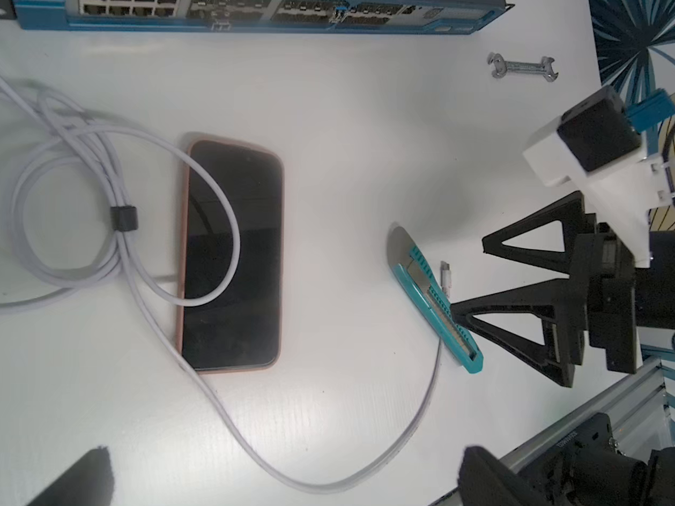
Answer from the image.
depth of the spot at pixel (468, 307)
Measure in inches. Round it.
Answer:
about 11 inches
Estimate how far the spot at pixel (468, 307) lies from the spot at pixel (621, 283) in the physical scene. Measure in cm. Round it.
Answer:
about 8 centimetres
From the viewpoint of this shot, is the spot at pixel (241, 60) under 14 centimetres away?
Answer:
no
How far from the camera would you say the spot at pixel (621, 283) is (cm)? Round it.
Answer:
about 23 centimetres
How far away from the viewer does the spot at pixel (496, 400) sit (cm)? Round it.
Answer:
about 42 centimetres
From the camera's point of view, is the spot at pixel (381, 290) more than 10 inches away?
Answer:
yes
